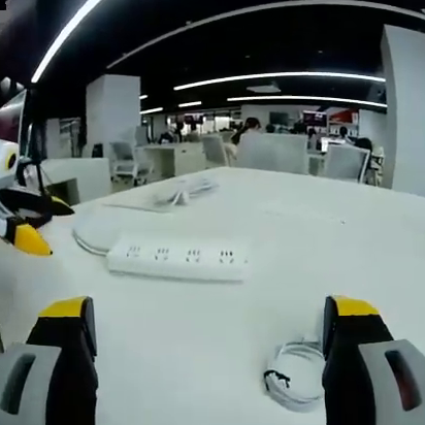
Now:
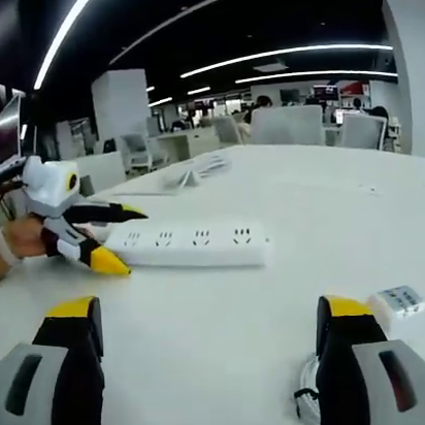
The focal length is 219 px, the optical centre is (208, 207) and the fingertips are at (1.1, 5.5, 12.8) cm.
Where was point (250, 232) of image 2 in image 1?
[233, 254]
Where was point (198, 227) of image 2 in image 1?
[190, 246]
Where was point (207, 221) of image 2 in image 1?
[196, 240]
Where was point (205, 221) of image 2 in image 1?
[194, 240]
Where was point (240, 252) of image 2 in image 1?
[224, 270]
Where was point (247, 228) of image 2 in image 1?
[230, 250]
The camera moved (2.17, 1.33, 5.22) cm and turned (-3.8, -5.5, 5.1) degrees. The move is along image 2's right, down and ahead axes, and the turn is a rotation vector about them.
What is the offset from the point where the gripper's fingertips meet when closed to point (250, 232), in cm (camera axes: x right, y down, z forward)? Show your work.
In image 1: (233, 254)
Lens distortion: small
With the camera's turn undone = (233, 254) rotated by (3.8, 5.5, -5.1) degrees = (258, 236)
Parallax in x = 258 - 250 = 8 px, too small to triangulate
Depth: about 24.8 cm
Right of the camera: about 4.7 cm
Down from the camera: about 3.0 cm
From the fingertips = (right, down, depth) - fingertips = (4.7, 3.0, 24.8) - (1.1, 5.5, 12.8) = (3.6, -2.5, 12.0) cm
Would closing now pinch that exact spot? no
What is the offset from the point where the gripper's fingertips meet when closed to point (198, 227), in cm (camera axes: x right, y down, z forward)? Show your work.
In image 1: (190, 246)
Lens distortion: small
With the camera's turn undone = (190, 246) rotated by (3.8, 5.5, -5.1) degrees = (214, 232)
Parallax in x = 214 - 198 = 16 px
Pixels from centre = 214 - 208 = 6 px
Depth = (focal length * move right - pixels from centre * move ahead) / parallax = (219 * 2.17 - 6 * 5.22) / 16 = (475.23 - 31.32) / 16 = 443.91 / 16 = 27.7 cm
Right of the camera = (x - centre x) * depth / focal length = (198 - 208) * 27.7 / 219 = -1.3 cm
Down from the camera = (y - centre y) * depth / focal length = (227 - 207) * 27.7 / 219 = 2.5 cm
From the fingertips = (right, down, depth) - fingertips = (-1.3, 2.5, 27.7) - (1.1, 5.5, 12.8) = (-2.4, -3.0, 14.9) cm
Would closing now pinch that exact spot? no
